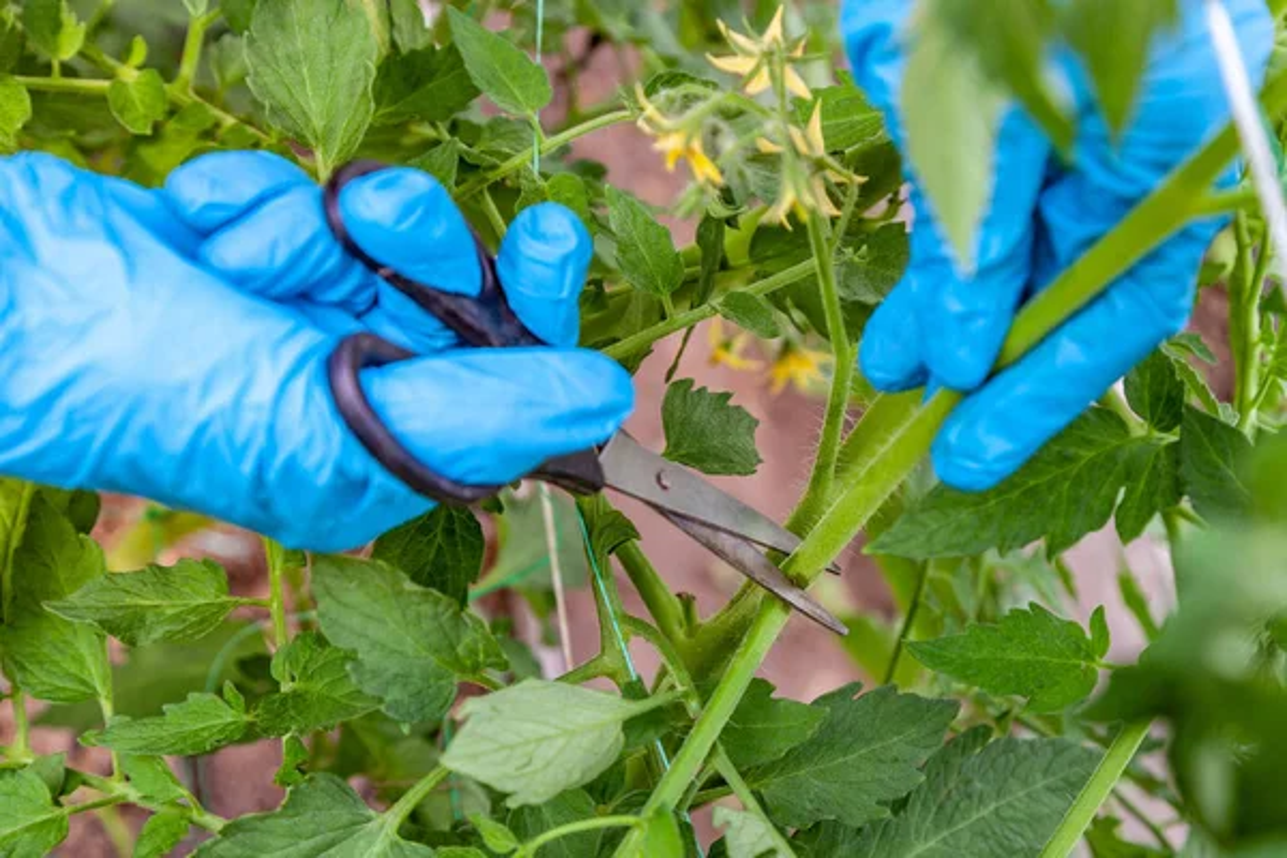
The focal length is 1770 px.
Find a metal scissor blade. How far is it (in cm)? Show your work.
Position in the image: (689, 496)
Opposite edges: (599, 453), (839, 569)
Size in the image = √((839 − 599)² + (569 − 453)²) = 267 px
Physical size ≈ 6.3 cm
Distance from the camera = focal length × physical size / size in the image = 1770 × 6.3 / 267 = 41.8 cm
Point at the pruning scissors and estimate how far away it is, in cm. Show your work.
Position in the image: (569, 470)
Opposite edges: (329, 222), (844, 629)
Size in the image = √((844 − 329)² + (629 − 222)²) = 656 px
Physical size ≈ 15.5 cm
Distance from the camera = focal length × physical size / size in the image = 1770 × 15.5 / 656 = 41.8 cm
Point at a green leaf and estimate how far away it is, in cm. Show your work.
Position in the image: (1026, 498)
Opposite edges: (874, 552), (1150, 442)
Size in the image = √((1150 − 874)² + (552 − 442)²) = 297 px
Physical size ≈ 6.7 cm
Distance from the camera = focal length × physical size / size in the image = 1770 × 6.7 / 297 = 39.9 cm
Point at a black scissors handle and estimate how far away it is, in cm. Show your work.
Position in the image: (468, 329)
Opposite edges: (327, 183), (498, 487)
Size in the image = √((498 − 327)² + (487 − 183)²) = 349 px
Physical size ≈ 8.0 cm
Distance from the camera = focal length × physical size / size in the image = 1770 × 8.0 / 349 = 40.6 cm
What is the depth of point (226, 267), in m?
0.414
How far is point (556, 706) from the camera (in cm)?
39.1
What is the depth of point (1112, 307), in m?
0.361
